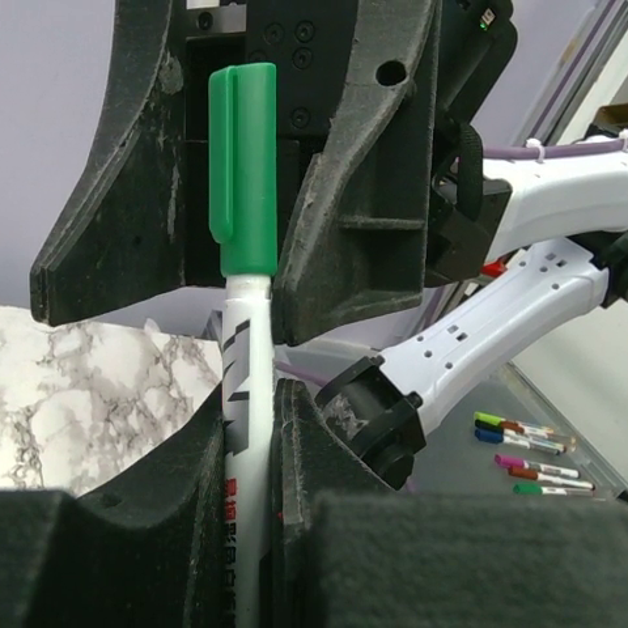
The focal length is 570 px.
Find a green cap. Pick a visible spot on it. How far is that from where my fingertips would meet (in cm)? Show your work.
Where the fingertips would meet: pixel (258, 391), depth ≈ 14.9 cm
Green cap: pixel (245, 84), depth ≈ 10.5 cm
Ahead = object depth - fingertip depth = 10.5 - 14.9 = -4.4 cm
Right of the fingertips ≈ 0.0 cm
Down from the fingertips ≈ -6.3 cm
Straight-line distance = sqrt(ahead^2 + right^2 + down^2) = sqrt((-4.4)^2 + 0.0^2 + (-6.3)^2) = 7.7 cm
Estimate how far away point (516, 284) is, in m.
0.460
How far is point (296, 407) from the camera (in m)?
0.120
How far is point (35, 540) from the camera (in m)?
0.033
